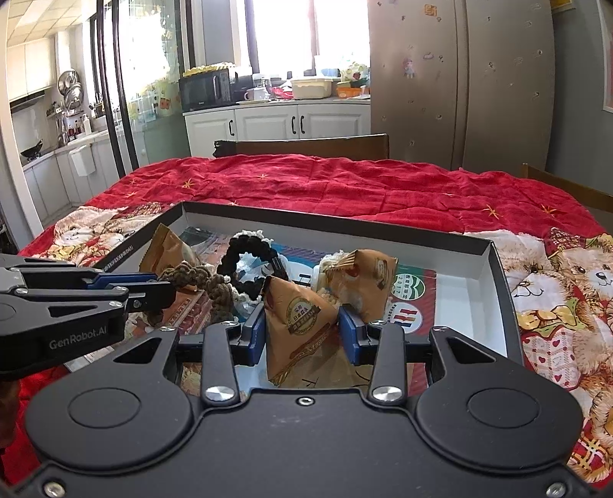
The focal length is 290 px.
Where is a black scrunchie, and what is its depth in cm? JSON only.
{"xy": [241, 244], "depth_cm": 23.0}
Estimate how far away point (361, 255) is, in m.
0.157
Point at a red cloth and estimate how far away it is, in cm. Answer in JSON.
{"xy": [422, 196], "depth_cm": 36.6}
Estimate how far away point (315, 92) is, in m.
1.633
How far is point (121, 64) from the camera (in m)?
1.285
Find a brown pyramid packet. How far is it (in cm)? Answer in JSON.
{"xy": [360, 279], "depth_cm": 16.0}
